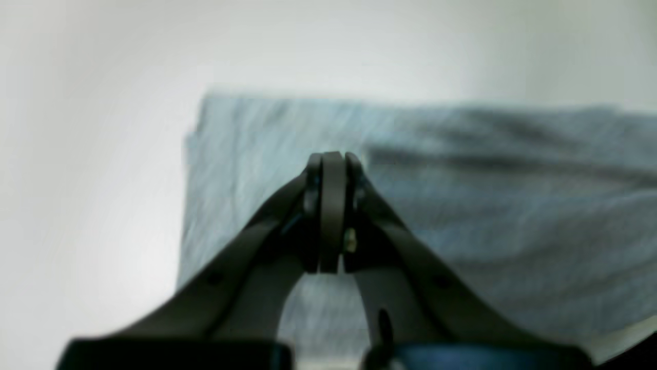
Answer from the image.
### distance camera pixel (74, 156)
roughly 175 millimetres

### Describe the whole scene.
A blue-grey piece of fabric lies on a pale, whitish surface, with some creases or folds toward the right. A black two-fingered gripper reaches in from the bottom of the view, its fingertips close together over the fabric. The background is slightly blurry.

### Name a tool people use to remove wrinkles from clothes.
An iron

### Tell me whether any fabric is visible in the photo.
Yes, there is.

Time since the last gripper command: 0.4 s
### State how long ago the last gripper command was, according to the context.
The last gripper command was 0.4 s ago.

### At what distance from the camera does pixel (36, 243) appear?
roughly 172 millimetres

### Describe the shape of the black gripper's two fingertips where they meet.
Narrow and blocky, with flat sides

